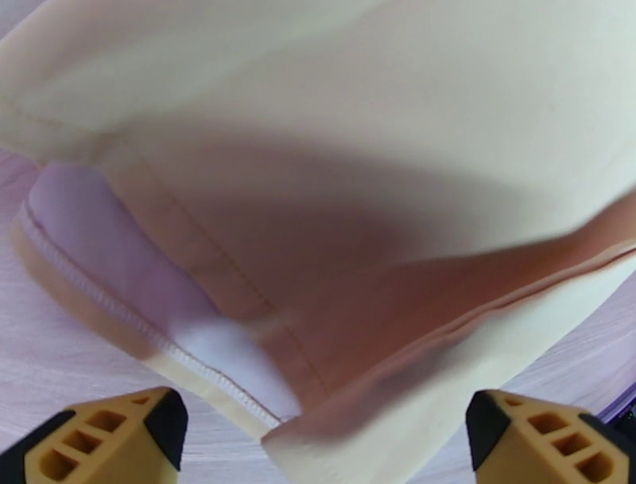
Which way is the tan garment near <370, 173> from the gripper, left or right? right
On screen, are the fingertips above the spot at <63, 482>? yes
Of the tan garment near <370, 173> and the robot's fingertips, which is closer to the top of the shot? the tan garment near <370, 173>
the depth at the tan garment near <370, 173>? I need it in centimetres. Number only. 11.7
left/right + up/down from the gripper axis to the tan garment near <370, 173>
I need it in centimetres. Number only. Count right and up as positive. 1.5, 5.4
